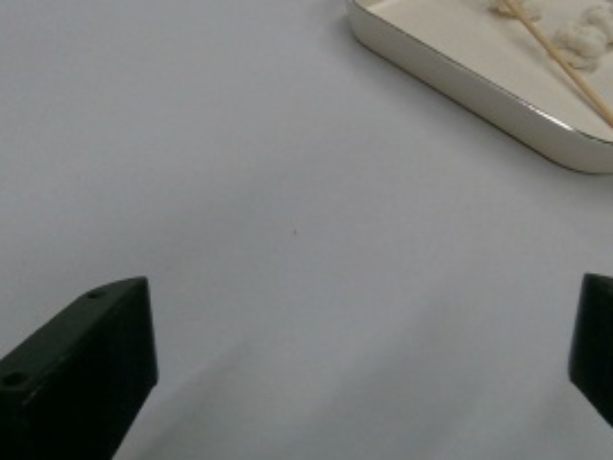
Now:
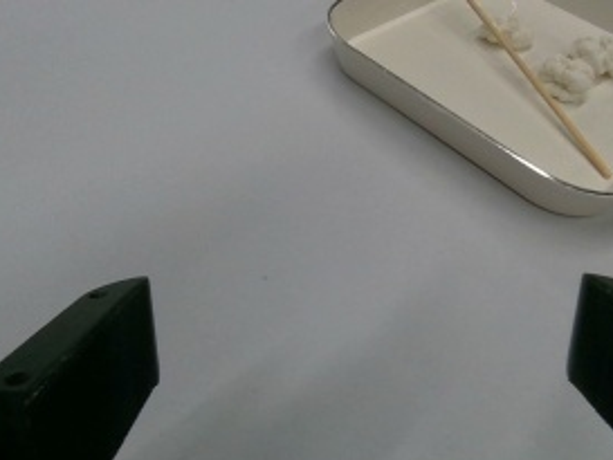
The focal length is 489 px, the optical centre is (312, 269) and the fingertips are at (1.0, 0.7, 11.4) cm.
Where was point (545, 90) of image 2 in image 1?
[560, 56]
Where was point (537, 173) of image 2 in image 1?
[562, 127]
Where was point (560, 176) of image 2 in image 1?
[583, 130]
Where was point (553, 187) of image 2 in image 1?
[578, 141]
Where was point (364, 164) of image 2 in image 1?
[387, 127]
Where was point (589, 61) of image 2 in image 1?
[601, 28]
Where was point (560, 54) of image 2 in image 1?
[571, 22]
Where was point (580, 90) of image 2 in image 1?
[594, 55]
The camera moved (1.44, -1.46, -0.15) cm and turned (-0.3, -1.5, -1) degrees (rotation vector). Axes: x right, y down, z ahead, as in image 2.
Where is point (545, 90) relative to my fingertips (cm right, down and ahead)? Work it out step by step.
Same point in image 1: (560, 56)
Lens distortion: small
With the camera's turn undone = (560, 56) rotated by (0.3, 1.5, 1) degrees = (581, 55)
Disparity in x = 581 − 545 = 36 px
Pixels from centre = 581 − 312 = 269 px
Depth = (focal length × move right − pixels from centre × move ahead) / disparity = (489 × 1.44 − 269 × (-0.15)) / 36 = (704.16 − (-40.35)) / 36 = 744.51 / 36 = 20.7 cm
Right of the camera = (x − centre x) × depth / focal length = (545 − 312) × 20.7 / 489 = 9.9 cm
Down from the camera = (y − centre y) × depth / focal length = (90 − 269) × 20.7 / 489 = -7.6 cm
Offset = (right, down, depth) − fingertips = (9.9, -7.6, 20.7) − (1.0, 0.7, 11.4) = (8.9, -8.3, 9.3) cm
If I closed now, would that point be between the fingertips? no
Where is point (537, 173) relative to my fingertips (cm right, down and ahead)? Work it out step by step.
Same point in image 1: (562, 127)
Lens distortion: small
With the camera's turn undone = (562, 127) rotated by (0.3, 1.5, 1) degrees = (581, 127)
Disparity in y = 127 − 173 = -46 px
Pixels from centre = 127 − 269 = -142 px
Depth = (focal length × move down − pixels from centre × move ahead) / disparity = (489 × (-1.46) − (-142) × (-0.15)) / (-46) = (-713.94 − 21.3) / (-46) = -735.24 / (-46) = 16.0 cm
Right of the camera = (x − centre x) × depth / focal length = (537 − 312) × 16.0 / 489 = 7.4 cm
Down from the camera = (y − centre y) × depth / focal length = (173 − 269) × 16.0 / 489 = -3.1 cm
Offset = (right, down, depth) − fingertips = (7.4, -3.1, 16.0) − (1.0, 0.7, 11.4) = (6.4, -3.8, 4.6) cm
If I closed now, would that point be between the fingertips? no
